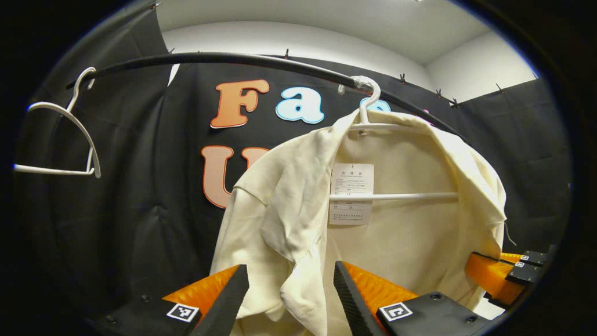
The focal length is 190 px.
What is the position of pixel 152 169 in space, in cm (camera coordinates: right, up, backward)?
(-66.1, 0.7, -65.2)

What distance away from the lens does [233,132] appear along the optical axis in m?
0.76

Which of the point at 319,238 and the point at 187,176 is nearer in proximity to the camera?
the point at 319,238

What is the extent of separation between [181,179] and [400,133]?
0.89 meters

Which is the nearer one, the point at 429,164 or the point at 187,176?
the point at 429,164

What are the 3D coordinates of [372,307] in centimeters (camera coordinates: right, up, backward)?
(3.9, -7.9, -6.3)

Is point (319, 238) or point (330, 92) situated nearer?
point (319, 238)

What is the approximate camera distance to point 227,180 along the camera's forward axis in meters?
0.73

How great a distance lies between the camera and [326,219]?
0.669 feet

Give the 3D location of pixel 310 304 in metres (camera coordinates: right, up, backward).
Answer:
(0.014, -0.151, -0.135)

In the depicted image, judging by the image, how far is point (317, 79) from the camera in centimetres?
87.7

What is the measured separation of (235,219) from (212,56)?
243mm

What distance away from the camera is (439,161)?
171mm

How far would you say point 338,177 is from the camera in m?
0.21

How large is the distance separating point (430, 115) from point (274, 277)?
0.40 metres

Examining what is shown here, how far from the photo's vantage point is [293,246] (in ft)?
0.59

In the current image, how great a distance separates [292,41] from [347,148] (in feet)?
6.03

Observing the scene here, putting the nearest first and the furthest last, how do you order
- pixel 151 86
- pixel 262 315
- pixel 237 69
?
pixel 262 315 → pixel 151 86 → pixel 237 69

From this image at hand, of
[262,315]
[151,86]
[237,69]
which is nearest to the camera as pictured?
[262,315]

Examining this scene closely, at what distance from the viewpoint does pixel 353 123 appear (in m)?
0.21

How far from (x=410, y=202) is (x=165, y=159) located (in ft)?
3.03

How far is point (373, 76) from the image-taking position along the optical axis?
3.147ft

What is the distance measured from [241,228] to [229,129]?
2.118ft
